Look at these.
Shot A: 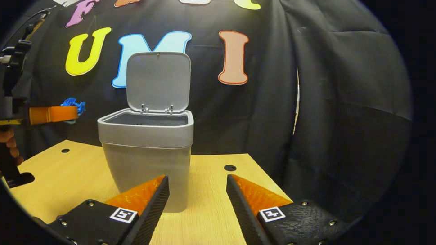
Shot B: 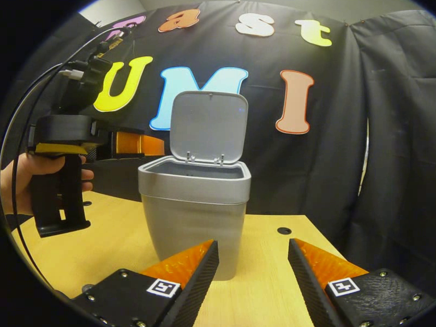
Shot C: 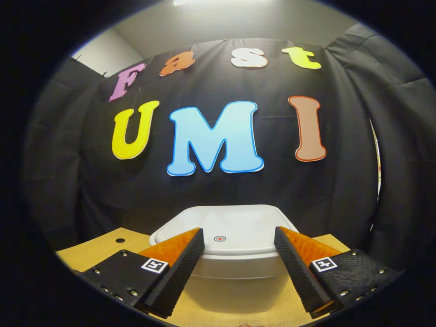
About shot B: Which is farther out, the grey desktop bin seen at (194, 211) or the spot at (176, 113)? The spot at (176, 113).
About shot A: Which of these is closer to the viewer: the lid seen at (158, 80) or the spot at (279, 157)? The lid seen at (158, 80).
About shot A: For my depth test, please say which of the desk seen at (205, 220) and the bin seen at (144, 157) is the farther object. The desk.
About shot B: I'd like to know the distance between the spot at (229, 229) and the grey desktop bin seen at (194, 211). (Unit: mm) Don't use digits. Seventy millimetres.
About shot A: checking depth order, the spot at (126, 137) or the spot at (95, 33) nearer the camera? The spot at (126, 137).
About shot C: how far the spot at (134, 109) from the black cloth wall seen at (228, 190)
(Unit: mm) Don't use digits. Six hundred twenty-nine millimetres.
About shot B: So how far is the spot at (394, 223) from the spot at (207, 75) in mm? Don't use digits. Nine hundred eighty-six millimetres.
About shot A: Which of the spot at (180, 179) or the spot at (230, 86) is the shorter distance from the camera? The spot at (180, 179).
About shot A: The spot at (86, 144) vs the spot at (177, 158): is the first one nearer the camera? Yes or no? No.
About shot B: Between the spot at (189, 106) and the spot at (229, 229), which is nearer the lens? The spot at (229, 229).
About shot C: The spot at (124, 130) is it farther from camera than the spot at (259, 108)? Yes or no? Yes.
